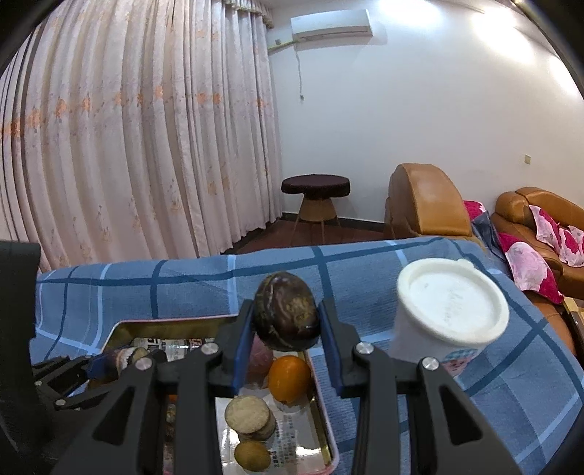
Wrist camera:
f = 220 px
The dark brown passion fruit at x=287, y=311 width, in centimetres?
3.2 cm
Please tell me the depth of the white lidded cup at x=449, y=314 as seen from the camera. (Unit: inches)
4.5 in
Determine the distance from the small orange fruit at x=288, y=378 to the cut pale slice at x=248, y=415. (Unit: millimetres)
43 mm
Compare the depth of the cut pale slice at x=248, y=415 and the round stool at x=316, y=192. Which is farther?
The round stool
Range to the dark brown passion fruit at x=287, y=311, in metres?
0.102 m
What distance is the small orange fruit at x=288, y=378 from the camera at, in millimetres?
152 mm
